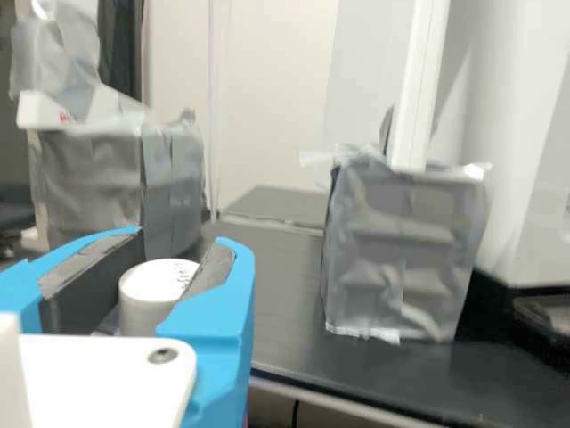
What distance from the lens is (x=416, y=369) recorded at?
0.233 meters

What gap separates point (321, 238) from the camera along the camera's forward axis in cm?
47.3

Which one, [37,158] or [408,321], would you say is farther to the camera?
[37,158]

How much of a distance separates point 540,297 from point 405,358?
11.4 cm

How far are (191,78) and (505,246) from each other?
0.973 metres

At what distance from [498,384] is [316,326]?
0.368ft

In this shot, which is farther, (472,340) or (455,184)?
(472,340)

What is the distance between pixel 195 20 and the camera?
1.032 meters

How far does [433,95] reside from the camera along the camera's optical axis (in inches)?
9.22

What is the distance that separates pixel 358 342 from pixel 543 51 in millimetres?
215

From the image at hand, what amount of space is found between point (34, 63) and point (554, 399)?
395 millimetres

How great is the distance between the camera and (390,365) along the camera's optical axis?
0.775ft

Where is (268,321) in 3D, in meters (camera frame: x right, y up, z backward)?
(-0.014, -0.075, -0.271)

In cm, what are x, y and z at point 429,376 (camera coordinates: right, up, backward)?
(8.2, -9.5, -22.9)

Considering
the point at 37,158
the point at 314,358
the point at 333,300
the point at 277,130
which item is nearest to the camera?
the point at 314,358

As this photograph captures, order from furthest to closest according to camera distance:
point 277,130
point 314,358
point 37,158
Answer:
point 277,130 → point 37,158 → point 314,358

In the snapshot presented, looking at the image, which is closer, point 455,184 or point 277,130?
point 455,184

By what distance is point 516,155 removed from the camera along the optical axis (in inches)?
10.11

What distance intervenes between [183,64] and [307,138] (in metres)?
0.402

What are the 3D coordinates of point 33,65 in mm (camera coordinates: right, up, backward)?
(-181, 106, -279)

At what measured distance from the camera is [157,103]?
1.100 m

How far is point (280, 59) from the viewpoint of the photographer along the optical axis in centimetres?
95.8

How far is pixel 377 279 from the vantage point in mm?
259
